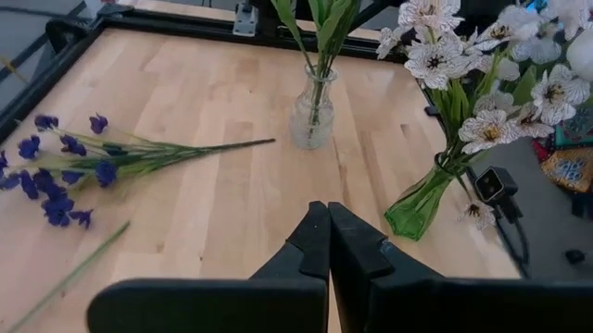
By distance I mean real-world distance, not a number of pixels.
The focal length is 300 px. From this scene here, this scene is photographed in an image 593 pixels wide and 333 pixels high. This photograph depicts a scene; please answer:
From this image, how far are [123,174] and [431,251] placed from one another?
434mm

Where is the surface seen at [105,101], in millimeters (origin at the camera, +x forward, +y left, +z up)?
(508, 331, 118)

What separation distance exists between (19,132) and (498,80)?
0.605m

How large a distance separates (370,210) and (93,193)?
377mm

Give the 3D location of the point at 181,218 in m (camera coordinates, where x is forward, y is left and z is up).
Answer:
(0.384, 0.151, -0.063)

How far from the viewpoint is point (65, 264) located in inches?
12.83

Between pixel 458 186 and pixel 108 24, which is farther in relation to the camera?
pixel 108 24

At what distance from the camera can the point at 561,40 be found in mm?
213

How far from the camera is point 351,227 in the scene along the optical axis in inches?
3.28

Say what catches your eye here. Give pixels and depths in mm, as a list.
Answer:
- green vase (419, 208): 378 mm

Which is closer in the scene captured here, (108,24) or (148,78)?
(148,78)

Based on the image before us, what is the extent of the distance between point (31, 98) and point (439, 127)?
0.722 m

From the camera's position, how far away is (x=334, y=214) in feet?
0.310

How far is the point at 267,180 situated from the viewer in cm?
44.6

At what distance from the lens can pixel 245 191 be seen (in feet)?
1.406

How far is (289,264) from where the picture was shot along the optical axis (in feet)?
0.209

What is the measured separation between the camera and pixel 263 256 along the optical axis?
367mm

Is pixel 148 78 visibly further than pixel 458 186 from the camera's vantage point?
Yes
